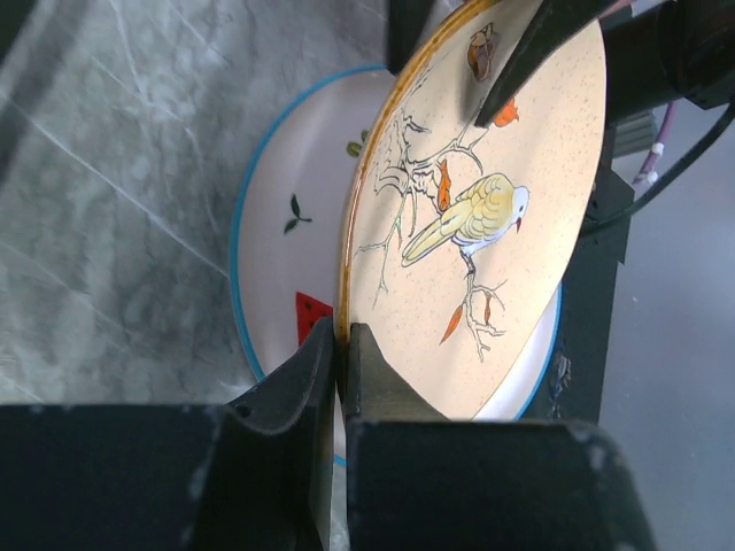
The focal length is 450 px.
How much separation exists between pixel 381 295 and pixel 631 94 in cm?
25.8

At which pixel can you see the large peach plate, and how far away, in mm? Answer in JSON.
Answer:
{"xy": [484, 219], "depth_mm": 181}

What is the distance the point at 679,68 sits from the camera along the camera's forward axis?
0.269 metres

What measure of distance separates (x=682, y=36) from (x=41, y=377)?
36.4 cm

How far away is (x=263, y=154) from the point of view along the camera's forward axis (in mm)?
206

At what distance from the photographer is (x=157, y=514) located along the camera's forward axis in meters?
0.029

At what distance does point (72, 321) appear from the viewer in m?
0.164

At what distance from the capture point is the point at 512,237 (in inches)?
7.80

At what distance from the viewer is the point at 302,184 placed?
0.215m

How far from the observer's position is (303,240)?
0.214 meters

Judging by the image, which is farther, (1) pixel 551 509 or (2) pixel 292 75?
(2) pixel 292 75

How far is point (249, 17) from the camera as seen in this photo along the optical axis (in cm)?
20.7

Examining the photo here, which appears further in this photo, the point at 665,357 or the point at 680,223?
the point at 680,223

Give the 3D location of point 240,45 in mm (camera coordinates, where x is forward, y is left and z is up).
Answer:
(204, 57, 107)

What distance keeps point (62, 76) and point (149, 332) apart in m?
0.102

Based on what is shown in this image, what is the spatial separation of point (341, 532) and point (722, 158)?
1.914ft

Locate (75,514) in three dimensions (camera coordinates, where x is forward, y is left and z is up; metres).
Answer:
(0.029, 0.019, -0.016)

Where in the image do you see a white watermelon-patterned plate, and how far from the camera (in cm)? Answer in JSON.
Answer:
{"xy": [281, 253], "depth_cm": 20.8}

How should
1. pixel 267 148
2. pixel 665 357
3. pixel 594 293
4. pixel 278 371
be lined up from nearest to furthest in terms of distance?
pixel 278 371, pixel 267 148, pixel 594 293, pixel 665 357
